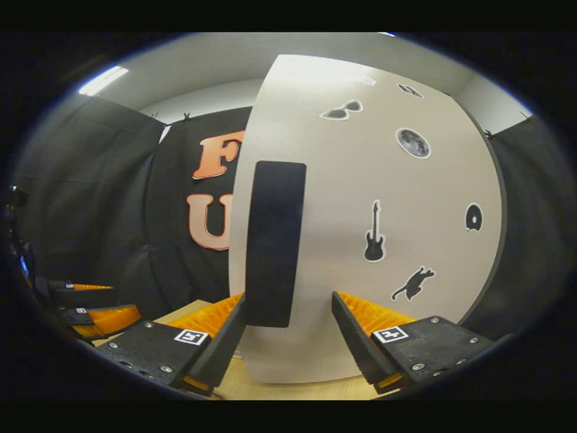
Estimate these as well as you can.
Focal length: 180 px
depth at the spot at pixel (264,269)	5.1 inches
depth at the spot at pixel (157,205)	28.0 inches
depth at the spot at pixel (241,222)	6.5 inches
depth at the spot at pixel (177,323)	2.9 inches
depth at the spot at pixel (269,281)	5.0 inches
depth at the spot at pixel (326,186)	6.7 inches
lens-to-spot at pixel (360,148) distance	6.9 inches
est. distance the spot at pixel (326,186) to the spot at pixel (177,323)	7.0 inches
